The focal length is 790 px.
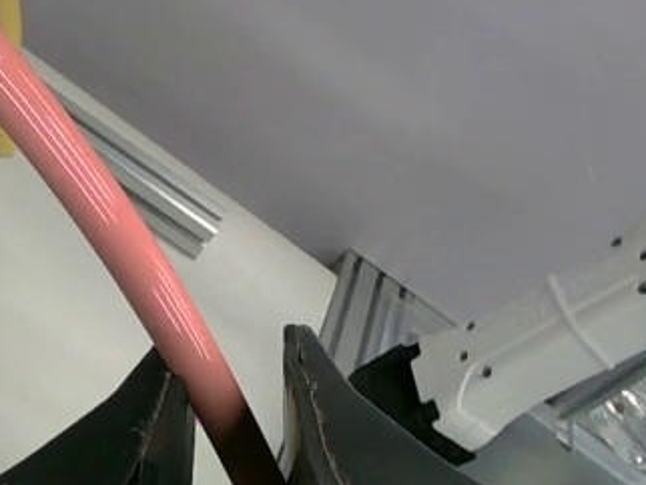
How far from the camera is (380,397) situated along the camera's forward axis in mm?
520

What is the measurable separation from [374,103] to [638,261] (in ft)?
1.19

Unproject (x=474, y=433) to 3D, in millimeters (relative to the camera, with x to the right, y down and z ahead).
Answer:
(93, 119, 500)

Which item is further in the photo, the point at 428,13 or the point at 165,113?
the point at 165,113

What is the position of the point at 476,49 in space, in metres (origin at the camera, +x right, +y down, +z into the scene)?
(0.135, -0.172, 0.718)

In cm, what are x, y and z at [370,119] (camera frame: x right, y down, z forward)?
(4.4, -11.9, 77.1)

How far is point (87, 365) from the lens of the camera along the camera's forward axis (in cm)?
55.8

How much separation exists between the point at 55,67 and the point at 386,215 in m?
0.38

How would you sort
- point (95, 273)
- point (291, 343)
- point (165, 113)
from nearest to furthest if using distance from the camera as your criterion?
point (291, 343)
point (95, 273)
point (165, 113)

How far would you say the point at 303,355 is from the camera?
0.410 ft

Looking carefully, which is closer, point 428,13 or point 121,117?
point 428,13

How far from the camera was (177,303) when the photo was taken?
4.49 inches

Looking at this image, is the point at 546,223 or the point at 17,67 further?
the point at 546,223

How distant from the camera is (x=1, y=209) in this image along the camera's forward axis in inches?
23.71

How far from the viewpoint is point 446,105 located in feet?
2.47

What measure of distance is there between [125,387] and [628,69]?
68.8cm

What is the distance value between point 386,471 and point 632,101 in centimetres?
71.0

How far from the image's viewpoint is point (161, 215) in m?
0.69

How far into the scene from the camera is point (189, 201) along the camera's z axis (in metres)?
0.70

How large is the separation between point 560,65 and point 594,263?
300 millimetres

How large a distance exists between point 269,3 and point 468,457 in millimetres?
437

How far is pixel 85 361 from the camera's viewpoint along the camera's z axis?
560mm

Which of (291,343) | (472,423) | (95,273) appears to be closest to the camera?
(291,343)
